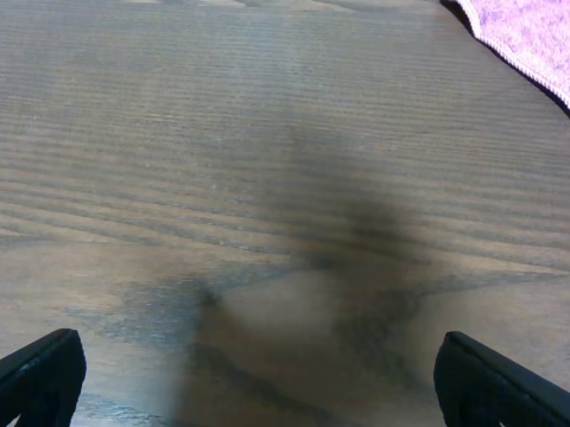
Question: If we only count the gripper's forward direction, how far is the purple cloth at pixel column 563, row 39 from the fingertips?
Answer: About 7.8 inches along the axis.

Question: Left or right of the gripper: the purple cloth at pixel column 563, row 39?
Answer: Should be right.

